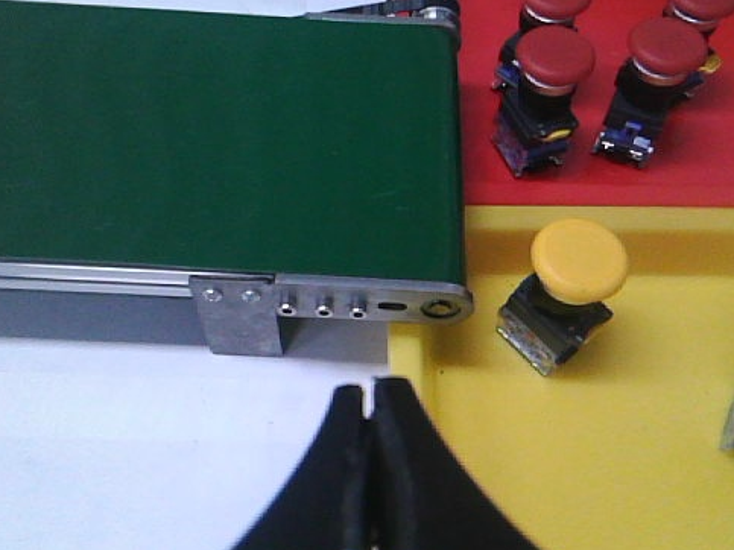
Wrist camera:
**Question:** Give me the width of the red button at pixel column 555, row 55, please. [cm] Answer in JSON.
**Answer:** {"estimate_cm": 3.6}

**Question:** Between the red button at pixel column 555, row 55 and the yellow tray at pixel column 599, row 455, how far is it, in cm? Answer in JSON.
**Answer:** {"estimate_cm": 18.4}

**Question:** How far off is the yellow tray from whoever took this picture, in cm? Answer in JSON.
**Answer:** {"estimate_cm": 32.8}

